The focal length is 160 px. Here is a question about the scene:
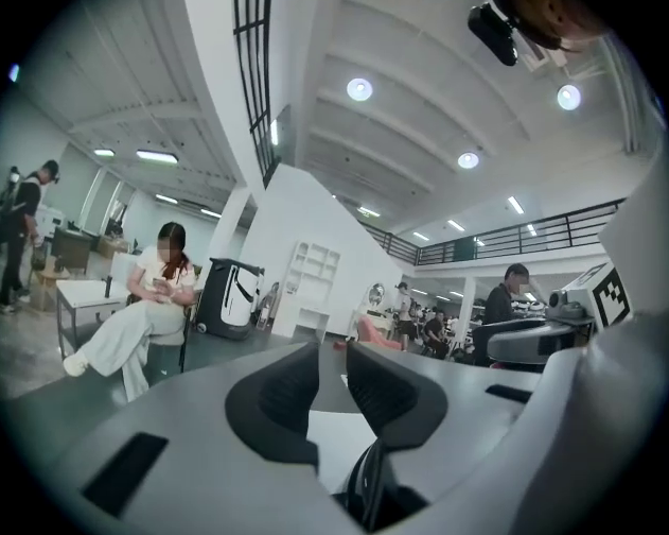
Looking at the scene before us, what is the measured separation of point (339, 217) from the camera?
12.297ft

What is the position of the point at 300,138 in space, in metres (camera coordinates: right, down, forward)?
(-1.072, -4.150, 4.238)

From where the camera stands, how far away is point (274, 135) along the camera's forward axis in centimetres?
451.3

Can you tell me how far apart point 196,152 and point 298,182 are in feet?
7.45

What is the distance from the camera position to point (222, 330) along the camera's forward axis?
5.842 feet

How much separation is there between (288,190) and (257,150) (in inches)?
46.18

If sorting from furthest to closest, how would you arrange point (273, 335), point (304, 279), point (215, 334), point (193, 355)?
point (304, 279) > point (273, 335) > point (215, 334) > point (193, 355)

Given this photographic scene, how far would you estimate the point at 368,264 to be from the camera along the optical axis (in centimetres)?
390.3

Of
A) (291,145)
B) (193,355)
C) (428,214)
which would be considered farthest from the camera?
(428,214)

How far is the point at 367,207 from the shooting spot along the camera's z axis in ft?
26.44

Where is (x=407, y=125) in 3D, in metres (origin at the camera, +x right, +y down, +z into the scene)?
(2.248, -4.248, 3.625)

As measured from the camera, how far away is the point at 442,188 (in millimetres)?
5562

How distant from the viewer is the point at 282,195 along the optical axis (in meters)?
3.43

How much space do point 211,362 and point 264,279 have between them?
2.10 meters

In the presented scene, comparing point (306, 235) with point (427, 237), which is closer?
point (306, 235)

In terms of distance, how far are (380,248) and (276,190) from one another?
293.9 centimetres

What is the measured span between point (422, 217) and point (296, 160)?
5.93 meters

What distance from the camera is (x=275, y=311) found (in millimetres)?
3024

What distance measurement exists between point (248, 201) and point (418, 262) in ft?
20.64

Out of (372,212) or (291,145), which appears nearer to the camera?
(291,145)

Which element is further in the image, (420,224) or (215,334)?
(420,224)

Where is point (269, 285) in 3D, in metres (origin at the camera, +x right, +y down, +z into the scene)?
(-1.368, 0.378, 3.247)

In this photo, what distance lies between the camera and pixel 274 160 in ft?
11.43
